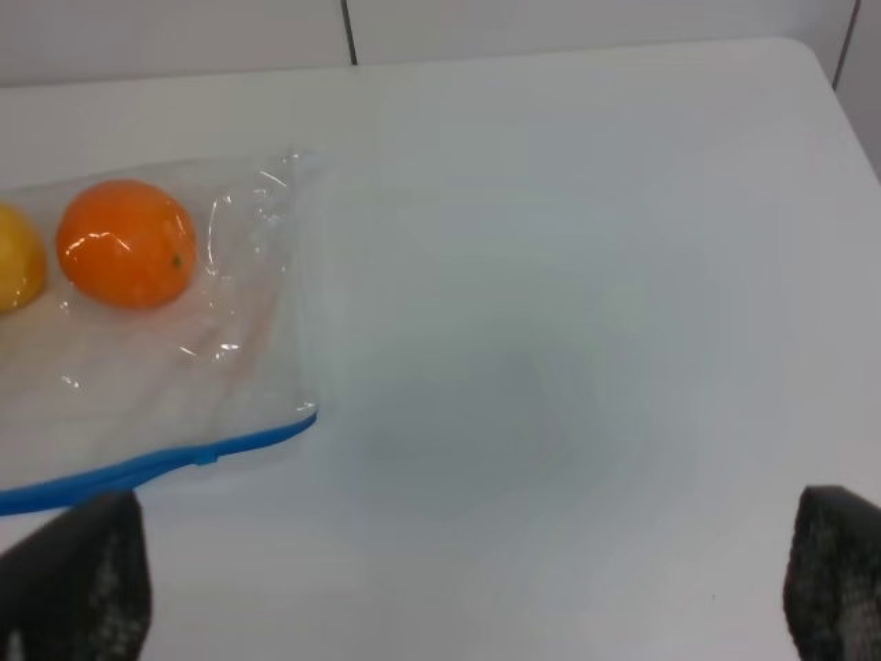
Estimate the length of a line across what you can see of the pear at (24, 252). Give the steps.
True size ≈ 5.3 cm
Endpoints: (24, 215), (24, 306)
Size in pixels = 306 - 215 = 91 px
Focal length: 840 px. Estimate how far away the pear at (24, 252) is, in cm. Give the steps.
Depth = focal length · true size / size in pixels = 840 · 5.3 / 91 = 48.9 cm
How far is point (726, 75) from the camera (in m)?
0.611
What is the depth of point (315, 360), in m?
0.462
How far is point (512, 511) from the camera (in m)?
0.389
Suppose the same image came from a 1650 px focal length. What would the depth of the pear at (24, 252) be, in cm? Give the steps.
Depth = focal length · true size / size in pixels = 1650 · 5.3 / 91 = 96.1 cm
